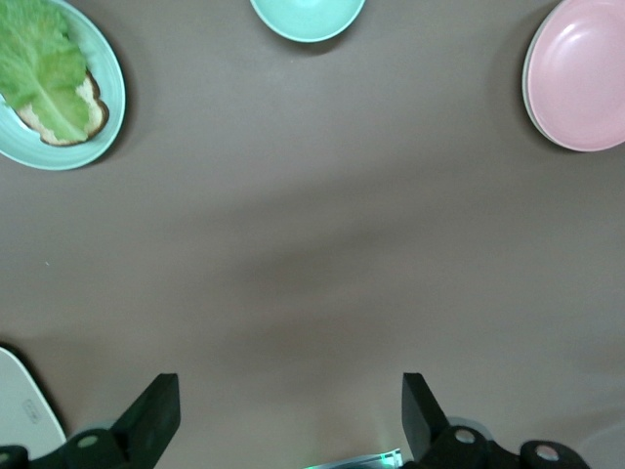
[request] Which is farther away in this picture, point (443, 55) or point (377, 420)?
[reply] point (377, 420)
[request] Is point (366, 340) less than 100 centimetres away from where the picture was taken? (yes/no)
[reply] yes
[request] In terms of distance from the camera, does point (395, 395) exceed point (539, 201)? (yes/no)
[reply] yes
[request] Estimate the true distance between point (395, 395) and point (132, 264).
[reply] approx. 46.5 centimetres
